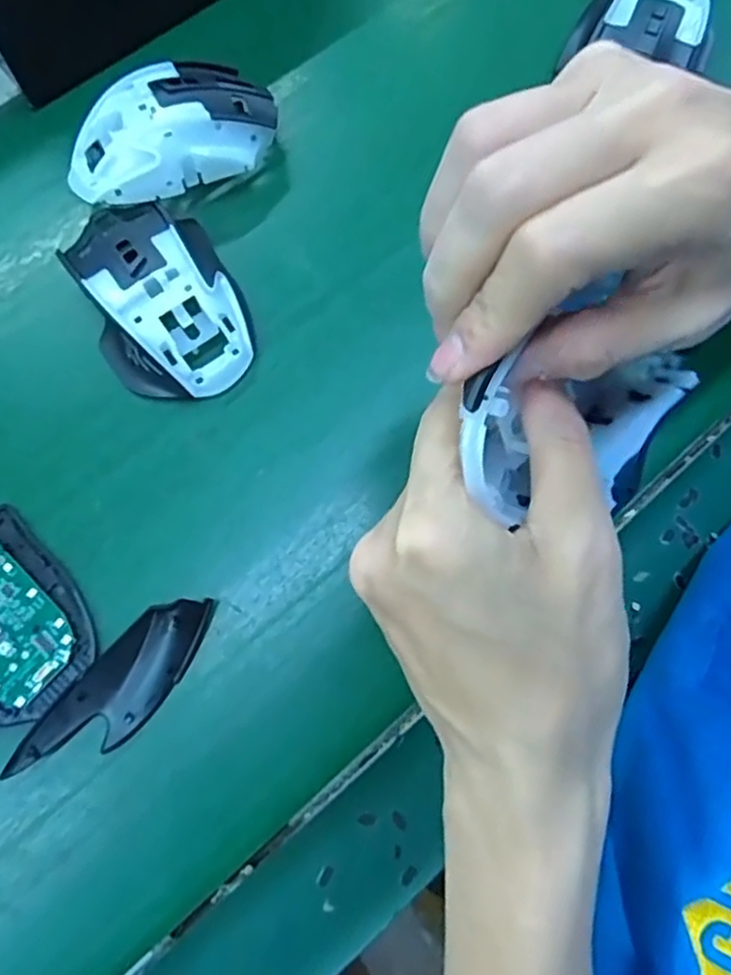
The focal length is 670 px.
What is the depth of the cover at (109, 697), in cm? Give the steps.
Opposite edges: (176, 600), (6, 779)
Physical size ≈ 10.8 cm
Apparent size = √((176 − 6)² + (779 − 600)²) = 247 px
Depth = focal length × physical size ÷ apparent size = 670 × 10.8 ÷ 247 = 29.3 cm
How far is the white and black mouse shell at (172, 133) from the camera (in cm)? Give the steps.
Opposite edges: (74, 144), (278, 116)
Physical size ≈ 11.0 cm
Apparent size = √((278 − 74)² + (144 − 116)²) = 206 px
Depth = focal length × physical size ÷ apparent size = 670 × 11.0 ÷ 206 = 35.8 cm
